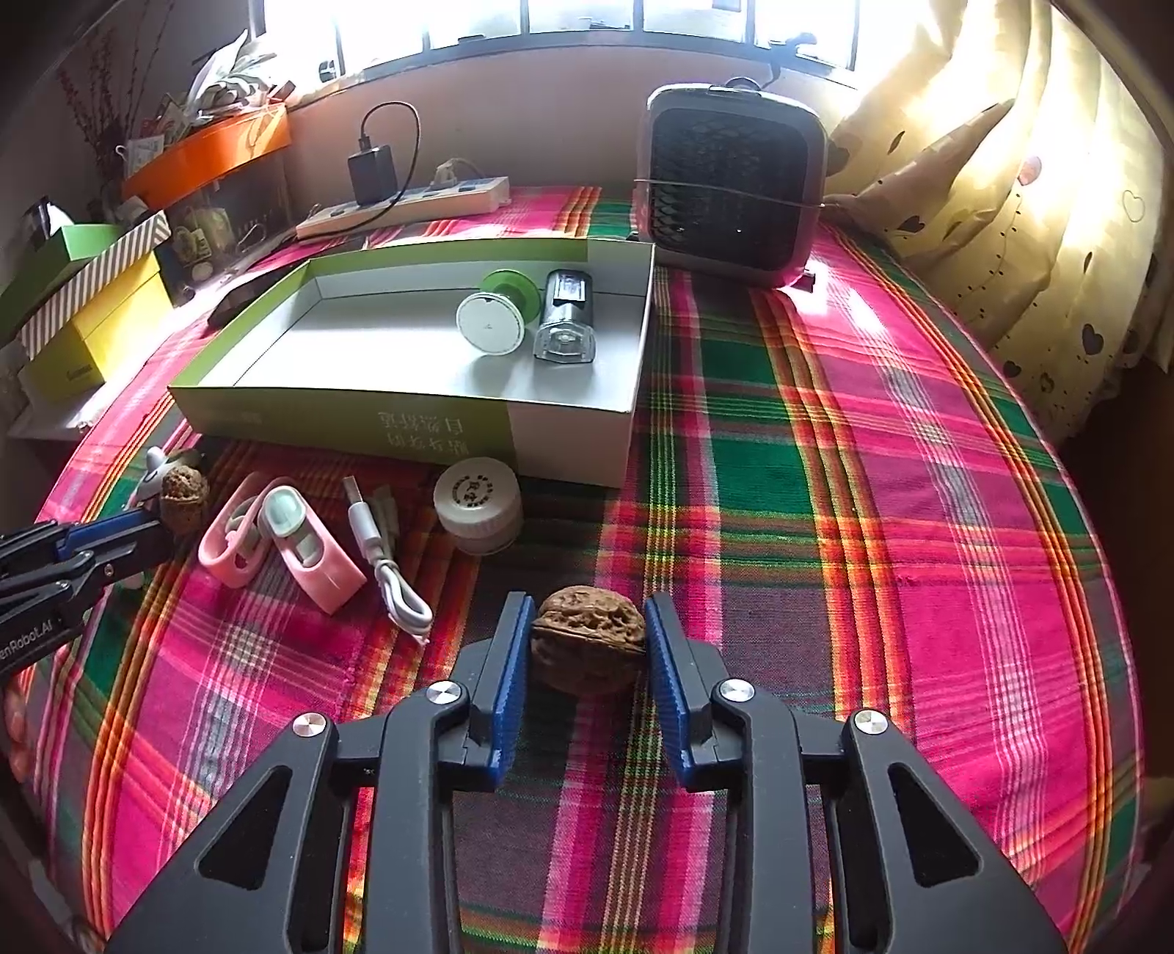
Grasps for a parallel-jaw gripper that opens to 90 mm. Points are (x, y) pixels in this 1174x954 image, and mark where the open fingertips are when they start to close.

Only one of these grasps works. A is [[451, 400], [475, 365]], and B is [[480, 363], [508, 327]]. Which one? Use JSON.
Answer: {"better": "B", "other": "misses"}

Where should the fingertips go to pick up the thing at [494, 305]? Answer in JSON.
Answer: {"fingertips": [[503, 365], [532, 329]]}

